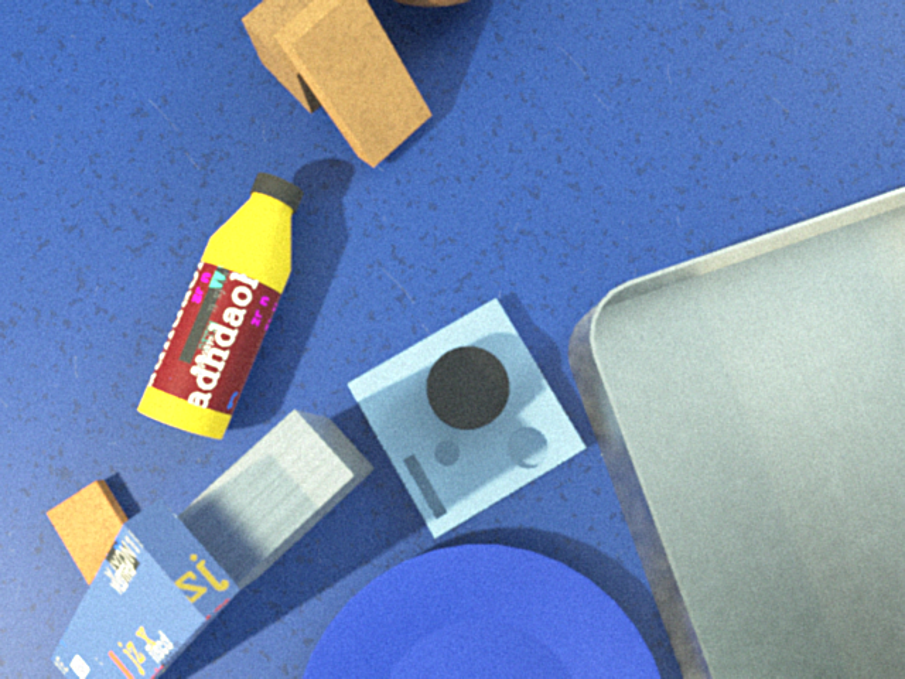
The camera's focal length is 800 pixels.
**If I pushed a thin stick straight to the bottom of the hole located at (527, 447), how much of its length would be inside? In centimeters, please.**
Roughly 0.5 cm.

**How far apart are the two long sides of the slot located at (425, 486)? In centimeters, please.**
Roughly 0.8 cm.

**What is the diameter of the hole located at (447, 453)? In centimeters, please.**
Roughly 1.5 cm.

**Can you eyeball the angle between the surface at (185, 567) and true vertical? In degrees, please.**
Roughly 49°.

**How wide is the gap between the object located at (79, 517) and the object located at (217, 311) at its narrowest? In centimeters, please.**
Roughly 5.2 cm.

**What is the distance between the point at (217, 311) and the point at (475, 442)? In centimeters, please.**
Roughly 17.0 cm.

